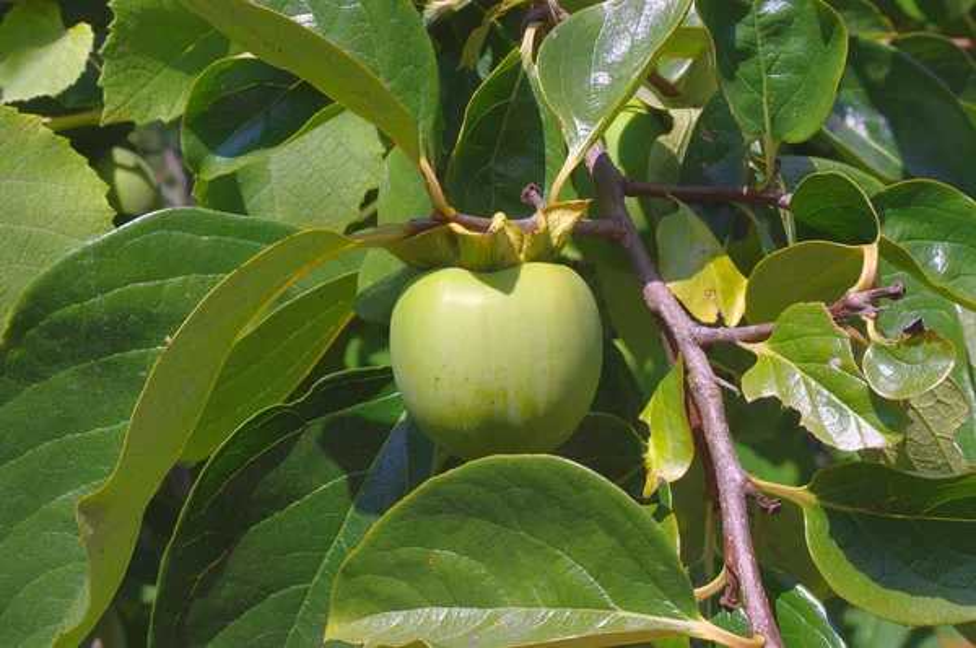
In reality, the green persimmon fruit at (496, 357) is 0.059 metres wide.
